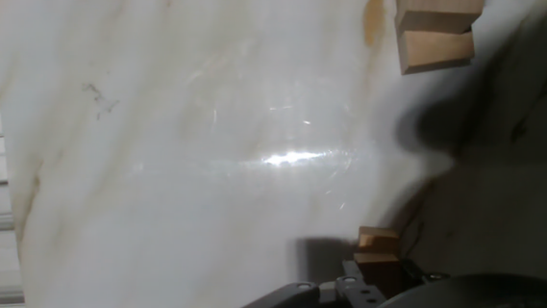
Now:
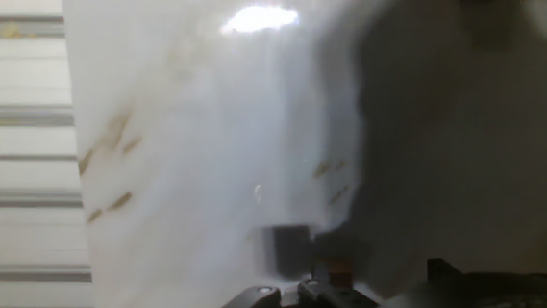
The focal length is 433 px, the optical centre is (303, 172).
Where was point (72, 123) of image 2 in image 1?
out of view
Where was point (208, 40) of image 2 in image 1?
out of view
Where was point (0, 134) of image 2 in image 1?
out of view
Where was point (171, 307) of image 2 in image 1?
out of view
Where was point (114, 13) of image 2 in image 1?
out of view
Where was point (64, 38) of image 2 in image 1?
out of view
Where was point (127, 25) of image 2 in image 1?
out of view
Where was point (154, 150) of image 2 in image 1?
out of view
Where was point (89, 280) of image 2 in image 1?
out of view
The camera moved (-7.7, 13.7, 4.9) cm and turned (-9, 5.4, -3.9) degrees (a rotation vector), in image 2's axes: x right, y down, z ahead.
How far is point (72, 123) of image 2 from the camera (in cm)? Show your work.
Same point in image 1: out of view, so can't triangulate
Depth ≈ 22.5 cm
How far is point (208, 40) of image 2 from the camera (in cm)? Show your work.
Same point in image 1: out of view, so can't triangulate
Depth ≈ 21.4 cm
